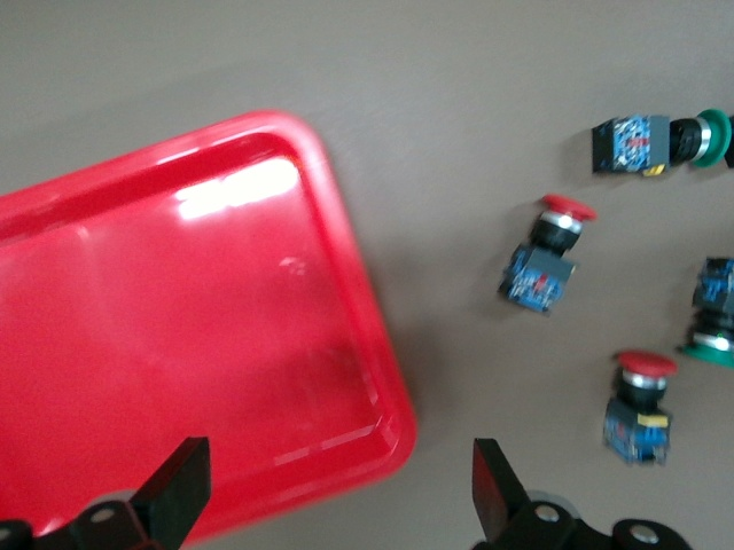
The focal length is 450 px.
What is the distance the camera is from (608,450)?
358 mm

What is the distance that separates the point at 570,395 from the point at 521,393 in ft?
0.133

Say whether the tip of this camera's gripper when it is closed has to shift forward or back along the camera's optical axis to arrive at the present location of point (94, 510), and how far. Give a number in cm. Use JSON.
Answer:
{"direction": "back", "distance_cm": 6.1}

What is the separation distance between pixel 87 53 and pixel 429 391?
0.333 metres

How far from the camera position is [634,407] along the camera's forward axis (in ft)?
1.077

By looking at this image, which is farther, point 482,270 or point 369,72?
point 482,270

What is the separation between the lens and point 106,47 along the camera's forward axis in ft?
0.953

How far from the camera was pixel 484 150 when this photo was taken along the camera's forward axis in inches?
12.46

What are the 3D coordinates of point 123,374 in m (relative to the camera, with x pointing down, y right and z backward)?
(0.068, -0.179, -0.320)

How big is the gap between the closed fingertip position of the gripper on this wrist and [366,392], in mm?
171

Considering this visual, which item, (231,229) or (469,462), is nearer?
(231,229)

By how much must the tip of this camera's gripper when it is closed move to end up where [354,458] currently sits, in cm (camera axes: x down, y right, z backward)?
(6.8, -0.1, -15.9)

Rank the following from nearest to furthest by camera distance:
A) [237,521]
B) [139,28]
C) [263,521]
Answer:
1. [139,28]
2. [237,521]
3. [263,521]

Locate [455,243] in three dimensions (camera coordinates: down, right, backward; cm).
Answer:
(-2.7, 6.2, -32.5)

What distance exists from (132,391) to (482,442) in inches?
10.91

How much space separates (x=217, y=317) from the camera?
31.9cm

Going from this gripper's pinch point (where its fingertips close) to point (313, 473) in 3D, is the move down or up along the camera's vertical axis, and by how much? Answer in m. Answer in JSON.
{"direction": "down", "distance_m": 0.079}

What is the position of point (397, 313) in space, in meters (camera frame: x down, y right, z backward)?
(0.025, 0.020, -0.329)

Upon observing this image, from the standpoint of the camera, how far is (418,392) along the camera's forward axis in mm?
339

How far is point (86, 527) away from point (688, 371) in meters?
0.408

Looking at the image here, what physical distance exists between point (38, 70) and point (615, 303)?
0.439 m

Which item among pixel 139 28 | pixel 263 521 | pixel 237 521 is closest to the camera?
pixel 139 28

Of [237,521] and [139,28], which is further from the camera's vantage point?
[237,521]

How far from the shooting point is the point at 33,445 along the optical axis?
32.3 cm

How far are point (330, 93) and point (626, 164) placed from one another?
0.207 meters

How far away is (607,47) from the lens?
12.27 inches

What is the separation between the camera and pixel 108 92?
0.966 ft
